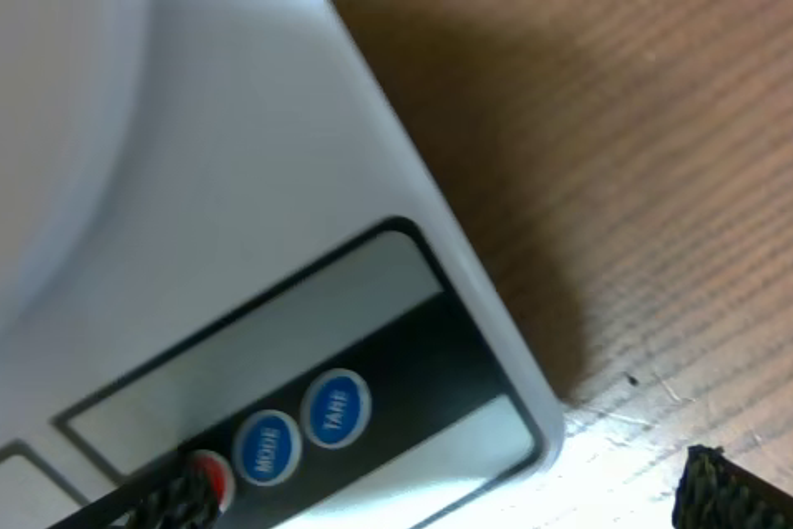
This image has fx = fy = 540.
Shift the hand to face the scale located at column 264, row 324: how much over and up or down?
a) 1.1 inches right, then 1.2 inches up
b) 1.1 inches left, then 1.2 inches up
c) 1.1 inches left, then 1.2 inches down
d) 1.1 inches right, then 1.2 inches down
b) 1.1 inches left, then 1.2 inches up

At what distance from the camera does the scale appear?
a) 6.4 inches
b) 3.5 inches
b) 3.5 inches

